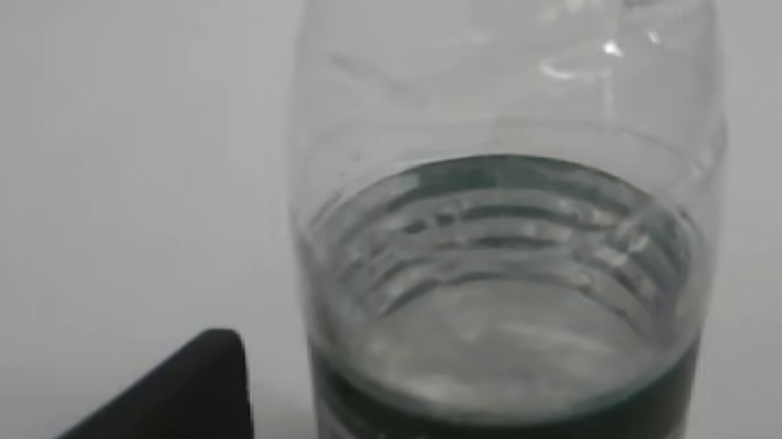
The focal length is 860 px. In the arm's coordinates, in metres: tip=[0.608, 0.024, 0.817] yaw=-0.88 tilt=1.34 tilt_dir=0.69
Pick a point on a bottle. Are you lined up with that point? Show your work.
Bottle: pixel (509, 126)
Where the gripper would land, going straight down: (535, 391)
Gap right in the image ~ -0.006 m
Gap up in the image ~ 0.179 m
Image right, in the arm's axes = (cos(yaw), sin(yaw)) = (cos(-0.88), sin(-0.88)) = (0.637, -0.771)
Image up, in the arm's axes = (-sin(yaw), cos(yaw)) = (0.771, 0.637)
Move = gap right * image right + gap up * image up = -0.006 * (0.637, -0.771) + 0.179 * (0.771, 0.637) = (0.134, 0.119) m
New position = tip + move = (0.608, 0.024) + (0.134, 0.119) = (0.742, 0.143) m
Length of the move = sqrt(0.134**2 + 0.119**2) = 0.179 m
Lined up (within 0.02 m)? 0.179 >= 0.02, so no
